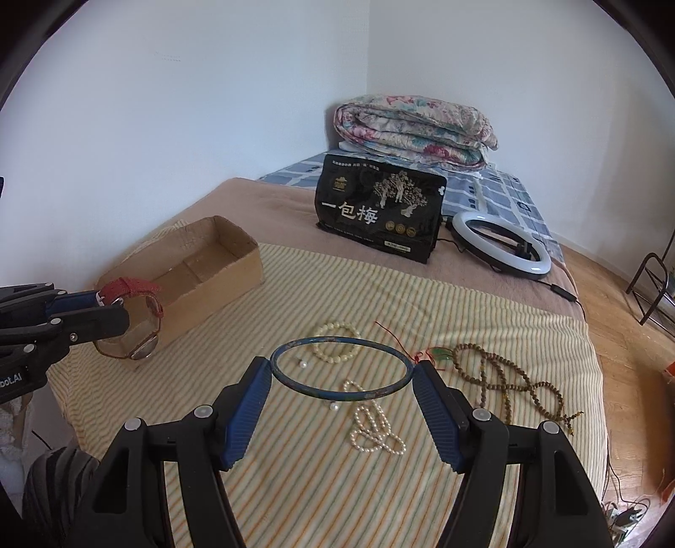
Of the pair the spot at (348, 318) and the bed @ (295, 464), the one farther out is the spot at (348, 318).
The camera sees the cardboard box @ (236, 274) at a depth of 33 cm.
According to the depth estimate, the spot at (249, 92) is 61 cm from the camera.
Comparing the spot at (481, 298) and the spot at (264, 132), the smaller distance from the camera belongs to the spot at (481, 298).
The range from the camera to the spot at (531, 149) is 104 cm.
